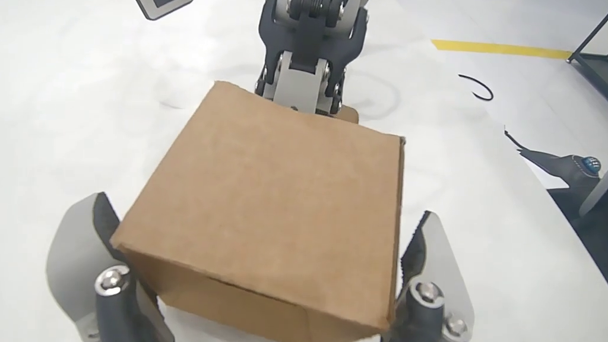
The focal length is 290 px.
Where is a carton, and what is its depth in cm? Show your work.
Location: (269, 215)
Edge pixels: (150, 178), (397, 256)
Size in the image = √((397 - 150)² + (256 - 178)²) = 259 px
Actual size ≈ 8.1 cm
Distance from the camera = focal length × actual size / size in the image = 290 × 8.1 / 259 = 9.1 cm
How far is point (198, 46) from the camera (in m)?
0.266
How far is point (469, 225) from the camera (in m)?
0.197
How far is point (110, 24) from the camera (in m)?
0.269
